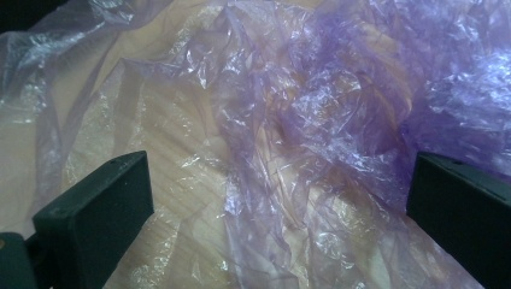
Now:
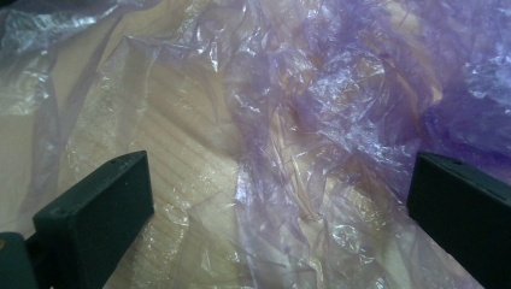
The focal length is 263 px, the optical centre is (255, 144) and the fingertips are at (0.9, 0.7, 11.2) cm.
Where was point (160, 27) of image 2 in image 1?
[154, 50]
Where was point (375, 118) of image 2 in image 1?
[354, 130]
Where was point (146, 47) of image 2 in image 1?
[140, 66]
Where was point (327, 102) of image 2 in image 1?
[308, 117]
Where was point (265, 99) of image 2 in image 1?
[250, 113]
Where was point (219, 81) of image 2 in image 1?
[208, 97]
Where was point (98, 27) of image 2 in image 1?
[93, 48]
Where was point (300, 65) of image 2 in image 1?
[284, 83]
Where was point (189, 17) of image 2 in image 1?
[181, 40]
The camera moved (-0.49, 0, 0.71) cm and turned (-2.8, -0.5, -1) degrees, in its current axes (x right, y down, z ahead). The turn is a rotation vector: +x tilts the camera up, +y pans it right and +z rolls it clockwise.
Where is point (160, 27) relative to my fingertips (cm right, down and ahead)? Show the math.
In image 1: (154, 50)
Lens distortion: small
With the camera's turn undone = (154, 50) rotated by (2.8, 0.5, 1) degrees = (157, 34)
Disparity in y = 34 - 27 = 7 px, too small to triangulate
Depth by eye: about 13.2 cm
Right of the camera = (x - centre x) * depth / focal length = (160 - 255) * 13.2 / 263 = -4.8 cm
Down from the camera = (y - centre y) * depth / focal length = (27 - 144) * 13.2 / 263 = -5.9 cm
From the fingertips = (right, down, depth) - fingertips = (-4.8, -5.9, 13.2) - (0.9, 0.7, 11.2) = (-5.7, -6.6, 2.0) cm
Would the fingertips close on that exact spot? no
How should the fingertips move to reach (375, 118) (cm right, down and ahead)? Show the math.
In image 1: (354, 130)
Lens distortion: small
With the camera's turn undone = (354, 130) rotated by (2.8, 0.5, 1) degrees = (357, 119)
Disparity in x = 357 - 375 = -18 px
Pixels from centre = 357 - 255 = 102 px
Depth = (focal length * move right - pixels from centre * move ahead) / disparity = (263 * (-0.49) - 102 * 0.71) / (-18) = (-128.87 - 72.42) / (-18) = -201.29 / (-18) = 11.2 cm
Right of the camera = (x - centre x) * depth / focal length = (375 - 255) * 11.2 / 263 = 5.1 cm
Down from the camera = (y - centre y) * depth / focal length = (118 - 144) * 11.2 / 263 = -1.1 cm
From the fingertips = (right, down, depth) - fingertips = (5.1, -1.1, 11.2) - (0.9, 0.7, 11.2) = (4.2, -1.8, 0.0) cm
Would the fingertips close on that exact spot? maybe
